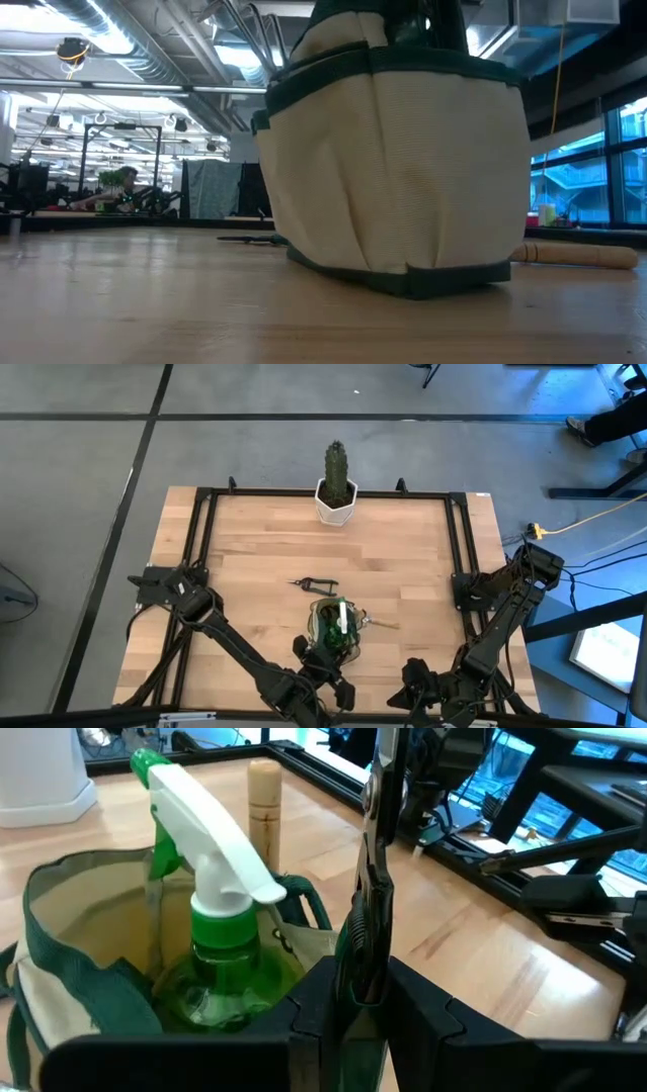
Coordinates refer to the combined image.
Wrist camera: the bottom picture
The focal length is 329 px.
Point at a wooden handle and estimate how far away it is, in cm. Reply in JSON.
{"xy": [264, 813], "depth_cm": 17.6}
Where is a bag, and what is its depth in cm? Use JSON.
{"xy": [71, 900], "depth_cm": 18.0}
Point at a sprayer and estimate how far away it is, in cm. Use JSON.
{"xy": [207, 900], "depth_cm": 16.4}
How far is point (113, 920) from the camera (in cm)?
19.6
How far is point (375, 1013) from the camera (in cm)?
8.7
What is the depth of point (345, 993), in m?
0.089
